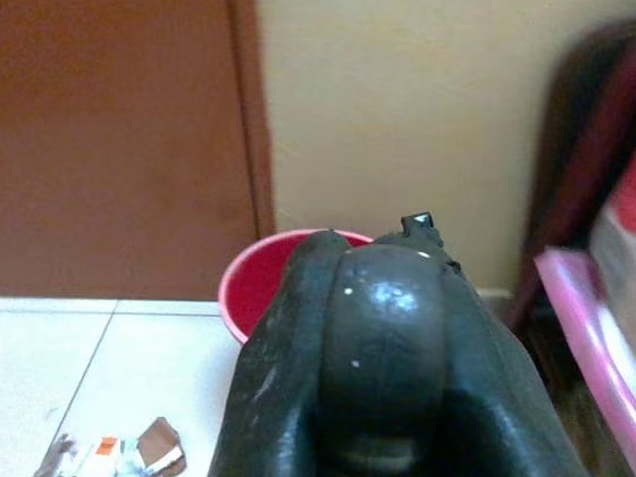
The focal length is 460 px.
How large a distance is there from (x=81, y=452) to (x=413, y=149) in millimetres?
758

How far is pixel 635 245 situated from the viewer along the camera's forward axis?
54.3cm

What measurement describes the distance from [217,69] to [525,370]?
2.338 ft

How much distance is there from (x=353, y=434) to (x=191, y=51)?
2.350 feet

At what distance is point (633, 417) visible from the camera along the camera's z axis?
1.650ft

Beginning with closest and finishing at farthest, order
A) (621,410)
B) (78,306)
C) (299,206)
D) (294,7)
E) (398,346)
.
(398,346)
(621,410)
(294,7)
(299,206)
(78,306)

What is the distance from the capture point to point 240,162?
80.7 centimetres

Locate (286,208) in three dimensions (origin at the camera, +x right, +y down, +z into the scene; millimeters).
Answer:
(-56, -57, 865)

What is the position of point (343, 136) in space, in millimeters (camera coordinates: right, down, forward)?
(43, -166, 754)

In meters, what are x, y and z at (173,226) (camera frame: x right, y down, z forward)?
(-0.277, -0.024, 0.911)

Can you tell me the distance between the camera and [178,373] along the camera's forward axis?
934 millimetres

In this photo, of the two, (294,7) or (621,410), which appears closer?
(621,410)

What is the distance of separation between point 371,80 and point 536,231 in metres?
0.361

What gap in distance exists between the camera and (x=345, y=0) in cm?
61.3

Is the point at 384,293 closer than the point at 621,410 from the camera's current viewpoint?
Yes

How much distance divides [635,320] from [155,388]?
798mm

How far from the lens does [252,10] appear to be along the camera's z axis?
635 mm

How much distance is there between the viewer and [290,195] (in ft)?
2.774

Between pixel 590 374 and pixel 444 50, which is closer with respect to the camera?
pixel 590 374

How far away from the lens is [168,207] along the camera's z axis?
2.891ft

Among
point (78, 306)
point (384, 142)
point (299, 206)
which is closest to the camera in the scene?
point (384, 142)

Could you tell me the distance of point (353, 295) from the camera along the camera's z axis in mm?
61
